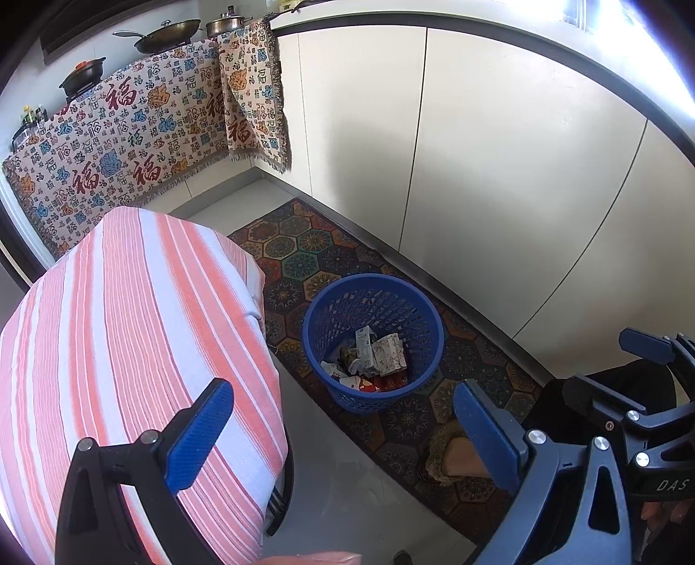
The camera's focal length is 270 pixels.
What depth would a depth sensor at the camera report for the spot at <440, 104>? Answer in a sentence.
The depth is 15.2 inches.
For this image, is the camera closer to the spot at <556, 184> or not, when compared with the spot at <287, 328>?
Yes.
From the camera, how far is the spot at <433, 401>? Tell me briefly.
Close to 24.4 inches.
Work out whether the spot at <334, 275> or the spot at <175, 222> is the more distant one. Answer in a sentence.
The spot at <334, 275> lies farther out.
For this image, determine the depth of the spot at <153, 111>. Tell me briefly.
Maybe 23.8 inches.
